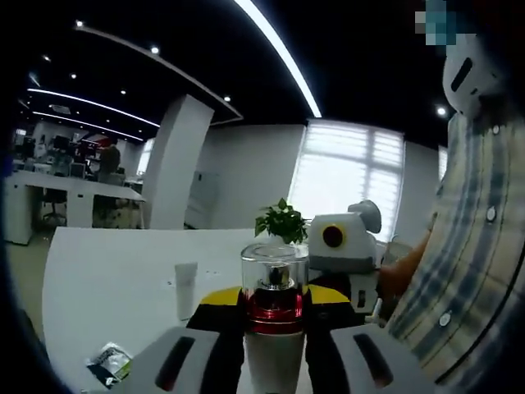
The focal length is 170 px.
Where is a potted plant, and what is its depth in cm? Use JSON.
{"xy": [283, 222], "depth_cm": 113.3}
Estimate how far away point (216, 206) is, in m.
3.349
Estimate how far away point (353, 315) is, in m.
0.064
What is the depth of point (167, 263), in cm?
60.0
